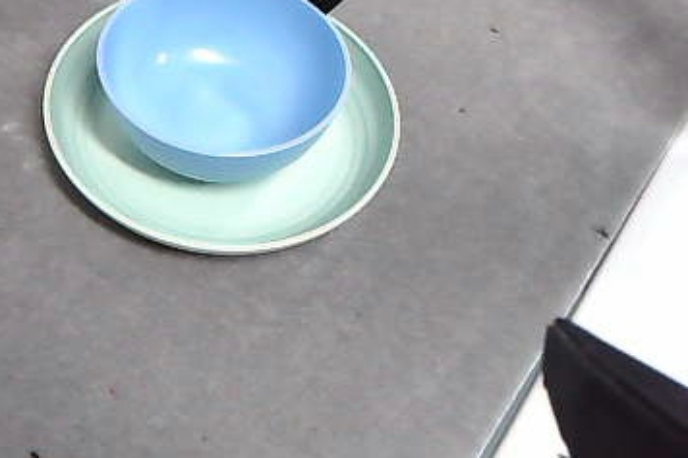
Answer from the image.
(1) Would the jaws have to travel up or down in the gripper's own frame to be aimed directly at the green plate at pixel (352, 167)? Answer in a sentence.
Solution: In the gripper frame, pointing straight at the green plate at pixel (352, 167) requires the gripper to move down.
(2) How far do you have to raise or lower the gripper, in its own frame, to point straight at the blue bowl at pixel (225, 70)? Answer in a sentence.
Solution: In the gripper's own frame, the vertical correction needed to align with the blue bowl at pixel (225, 70) is 76 millimeters down.
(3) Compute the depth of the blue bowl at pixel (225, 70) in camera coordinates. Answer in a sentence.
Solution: Along the camera's viewing axis, the blue bowl at pixel (225, 70) is 529 millimeters out.
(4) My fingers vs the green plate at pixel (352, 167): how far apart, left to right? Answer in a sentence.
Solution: The left/right gap between the gripper fingers and the green plate at pixel (352, 167) measures 71 millimeters to the right.
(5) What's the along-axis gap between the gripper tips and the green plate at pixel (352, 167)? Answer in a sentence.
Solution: Depth-wise, along the approach, the green plate at pixel (352, 167) lies in front of the fingers by 347 millimeters.
